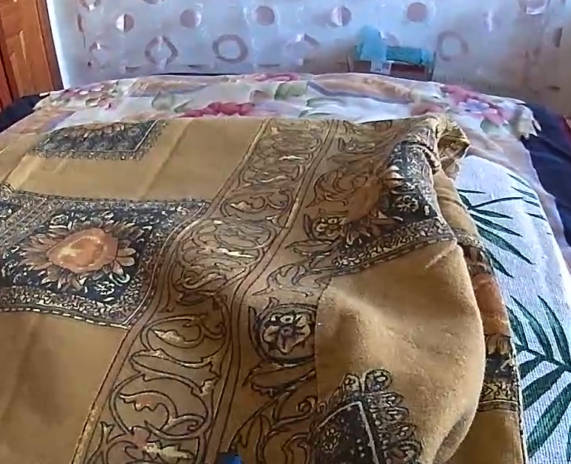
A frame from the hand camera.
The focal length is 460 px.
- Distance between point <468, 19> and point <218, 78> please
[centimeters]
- 106 centimeters
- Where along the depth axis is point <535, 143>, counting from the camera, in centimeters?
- 112 centimeters
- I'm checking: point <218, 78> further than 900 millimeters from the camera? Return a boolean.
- true
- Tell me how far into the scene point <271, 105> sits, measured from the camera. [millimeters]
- 1233 millimeters
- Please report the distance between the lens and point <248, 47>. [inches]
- 76 inches
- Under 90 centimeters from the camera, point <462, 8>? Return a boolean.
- false
